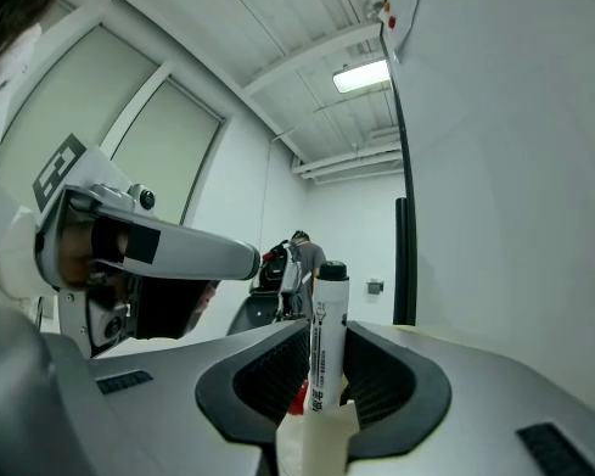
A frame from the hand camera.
Give me the depth of the black cap at (332,272). Answer: 0.09 m.
Is the spot at pixel (385,129) more remote from the camera than the spot at pixel (175,210)? (Y/N) Answer: Y
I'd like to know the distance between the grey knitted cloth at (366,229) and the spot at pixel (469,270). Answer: The camera can't see the grey knitted cloth from here.
